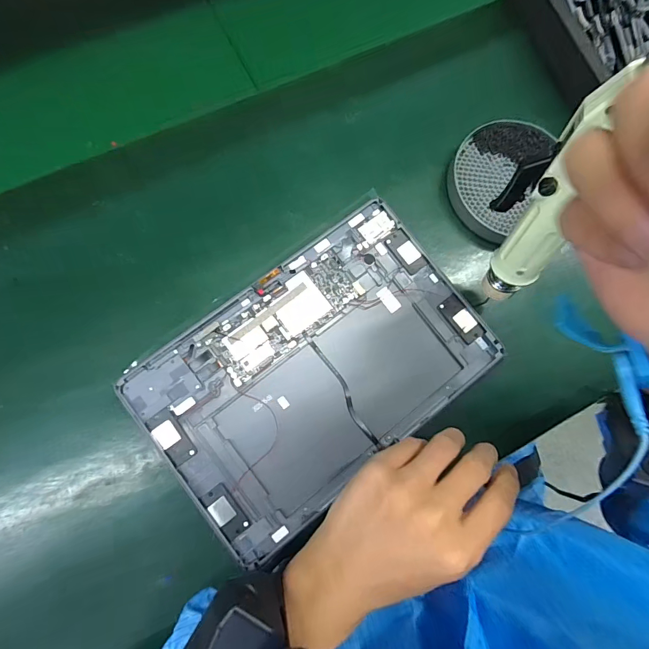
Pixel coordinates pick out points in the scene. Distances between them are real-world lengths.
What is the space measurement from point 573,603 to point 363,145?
37.8 cm

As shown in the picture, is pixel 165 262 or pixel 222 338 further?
pixel 165 262

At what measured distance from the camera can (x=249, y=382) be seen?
0.954 ft

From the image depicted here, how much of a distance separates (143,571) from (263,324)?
20.1 centimetres

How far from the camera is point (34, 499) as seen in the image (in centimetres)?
28.7

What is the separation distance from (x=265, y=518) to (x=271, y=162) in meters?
0.295

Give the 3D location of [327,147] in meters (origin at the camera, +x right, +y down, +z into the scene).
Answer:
(0.003, -0.158, 0.344)

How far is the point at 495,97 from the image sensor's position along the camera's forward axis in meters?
0.371

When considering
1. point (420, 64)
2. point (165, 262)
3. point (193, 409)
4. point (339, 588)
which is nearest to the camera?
point (339, 588)

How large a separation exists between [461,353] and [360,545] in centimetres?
16.4

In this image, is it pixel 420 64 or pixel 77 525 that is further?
pixel 420 64

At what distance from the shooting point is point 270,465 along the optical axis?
0.284m

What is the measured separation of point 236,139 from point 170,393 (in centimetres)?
22.9

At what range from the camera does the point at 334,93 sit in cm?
36.1

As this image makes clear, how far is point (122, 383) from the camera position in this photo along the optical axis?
277mm

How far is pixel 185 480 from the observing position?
27.3 centimetres

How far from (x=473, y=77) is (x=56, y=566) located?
54.9 cm

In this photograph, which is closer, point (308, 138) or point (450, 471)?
point (450, 471)

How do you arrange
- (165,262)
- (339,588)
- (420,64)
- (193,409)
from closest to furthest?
(339,588) → (193,409) → (165,262) → (420,64)

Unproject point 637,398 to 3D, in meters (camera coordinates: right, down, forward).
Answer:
(0.137, 0.032, 0.168)

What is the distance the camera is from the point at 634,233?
0.110m

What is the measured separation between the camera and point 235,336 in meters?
0.293

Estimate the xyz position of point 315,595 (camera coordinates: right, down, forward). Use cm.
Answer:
(-0.5, 15.2, 21.5)
